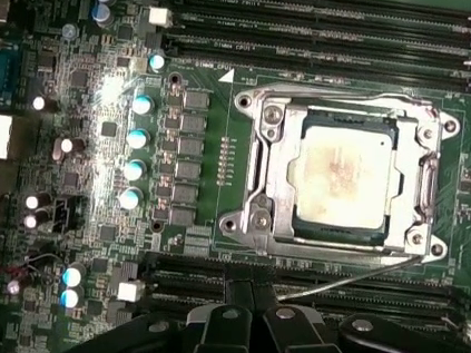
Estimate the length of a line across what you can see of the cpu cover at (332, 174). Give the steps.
Real size: about 8.2 cm
Endpoints: (248, 166), (434, 184)
Size in the image = sqrt((434 - 248)^2 + (184 - 166)^2) = 187 px
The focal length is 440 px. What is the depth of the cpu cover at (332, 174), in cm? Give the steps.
Depth = focal length * real size / size in the image = 440 * 8.2 / 187 = 19.3 cm
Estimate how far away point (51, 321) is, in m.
0.19
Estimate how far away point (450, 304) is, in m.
0.19
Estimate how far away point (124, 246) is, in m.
0.20
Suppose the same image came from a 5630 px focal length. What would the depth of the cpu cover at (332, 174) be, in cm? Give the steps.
Depth = focal length * real size / size in the image = 5630 * 8.2 / 187 = 246.9 cm
